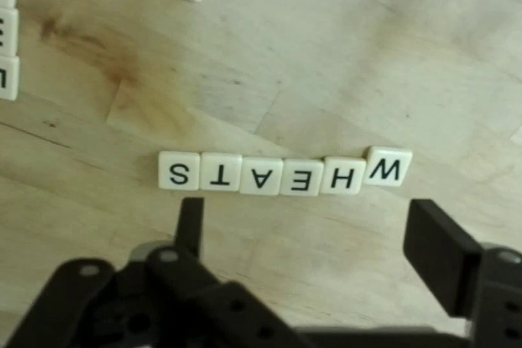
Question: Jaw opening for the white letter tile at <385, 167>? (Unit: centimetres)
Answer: Around 1.9 cm, I'd say.

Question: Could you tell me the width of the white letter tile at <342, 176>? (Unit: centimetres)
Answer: 1.8 cm, roughly.

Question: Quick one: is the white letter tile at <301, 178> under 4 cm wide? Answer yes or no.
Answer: yes

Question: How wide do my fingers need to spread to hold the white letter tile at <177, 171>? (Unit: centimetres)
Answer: 1.9 cm or so.

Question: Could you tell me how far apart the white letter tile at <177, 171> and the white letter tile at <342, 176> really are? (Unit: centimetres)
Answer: Around 7.6 cm.

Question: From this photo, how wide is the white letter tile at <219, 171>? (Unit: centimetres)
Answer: About 1.8 cm.

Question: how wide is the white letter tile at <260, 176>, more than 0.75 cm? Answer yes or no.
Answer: yes

